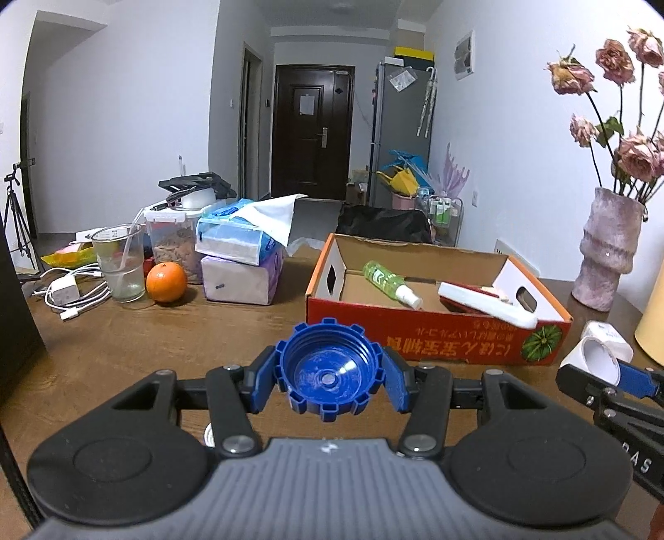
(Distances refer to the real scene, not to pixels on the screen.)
Measured point to point, the spot at [270, 130] and the spot at [353, 21] are 2.0 metres apart.
The image puts the spot at [454, 323] at a depth of 0.3 metres.
Going straight from the spot at [371, 40] to the spot at [397, 72] covers 1.9 metres.
From the spot at [278, 97] to the spot at [454, 323] it is 4.6 metres.
